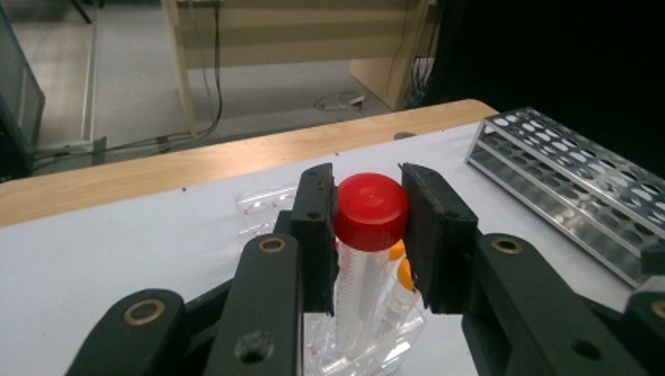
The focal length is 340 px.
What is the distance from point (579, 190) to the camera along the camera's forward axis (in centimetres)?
39.2

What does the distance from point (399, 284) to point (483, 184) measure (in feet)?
1.04

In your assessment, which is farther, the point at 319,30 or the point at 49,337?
the point at 319,30

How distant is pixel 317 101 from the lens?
6.694 feet

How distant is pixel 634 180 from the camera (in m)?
0.37

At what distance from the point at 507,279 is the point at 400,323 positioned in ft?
0.55

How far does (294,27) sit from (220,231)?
4.418 ft

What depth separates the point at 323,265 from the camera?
80mm

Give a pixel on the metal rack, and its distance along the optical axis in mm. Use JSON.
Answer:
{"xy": [573, 177], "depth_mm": 366}

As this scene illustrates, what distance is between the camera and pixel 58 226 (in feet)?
1.07

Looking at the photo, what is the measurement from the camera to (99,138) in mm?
1525

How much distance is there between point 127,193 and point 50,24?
3.03 meters

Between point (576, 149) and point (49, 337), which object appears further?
point (576, 149)

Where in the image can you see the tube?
[356,285]

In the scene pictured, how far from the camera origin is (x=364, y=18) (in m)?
1.60

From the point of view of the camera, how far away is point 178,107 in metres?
1.81

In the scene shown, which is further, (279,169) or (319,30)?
(319,30)

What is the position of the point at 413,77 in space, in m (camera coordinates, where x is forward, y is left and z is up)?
(1.871, -0.445, 0.610)

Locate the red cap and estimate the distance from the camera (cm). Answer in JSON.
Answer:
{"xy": [372, 210], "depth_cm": 9.7}

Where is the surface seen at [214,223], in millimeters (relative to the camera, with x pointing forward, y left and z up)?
(352, 122, -36)

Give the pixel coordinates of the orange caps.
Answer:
[403, 271]
